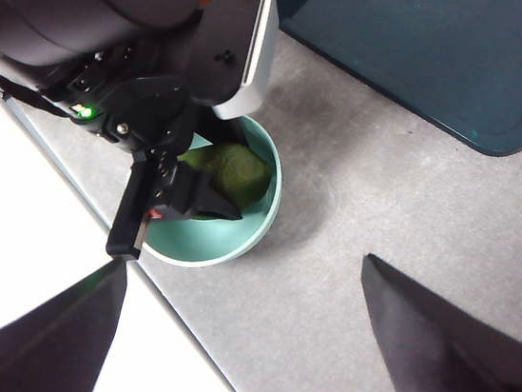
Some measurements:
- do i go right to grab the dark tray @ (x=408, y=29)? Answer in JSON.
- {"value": true}
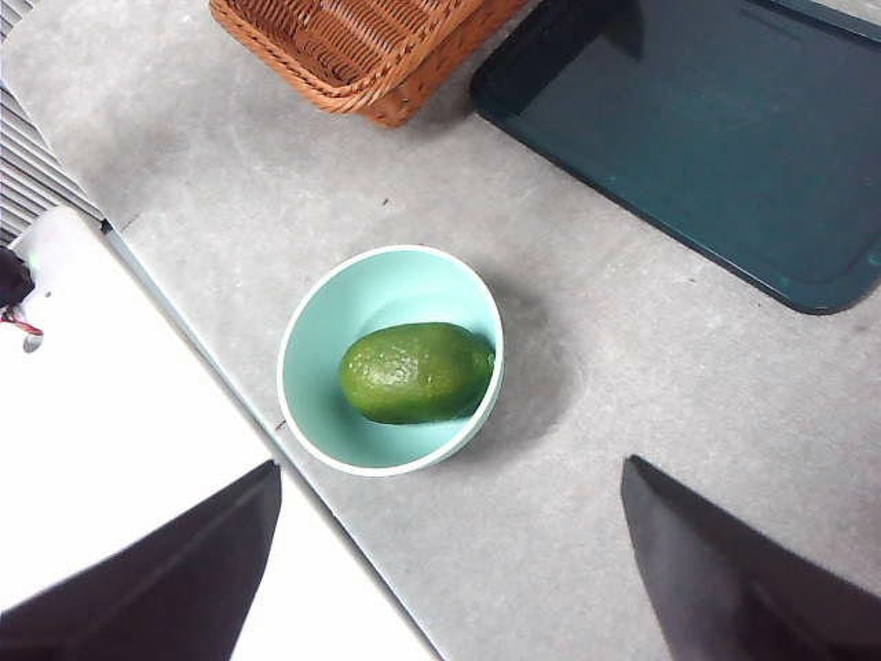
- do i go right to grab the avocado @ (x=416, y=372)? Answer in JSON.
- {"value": false}
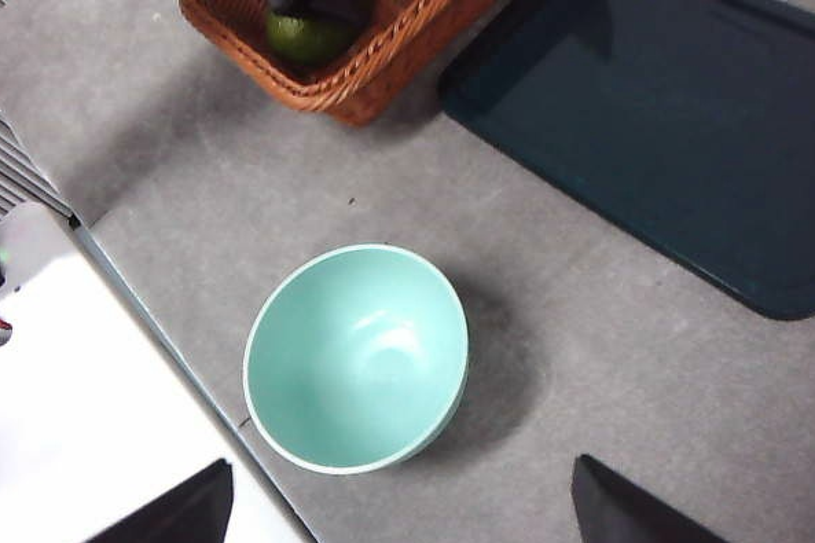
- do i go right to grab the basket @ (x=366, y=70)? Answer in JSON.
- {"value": false}
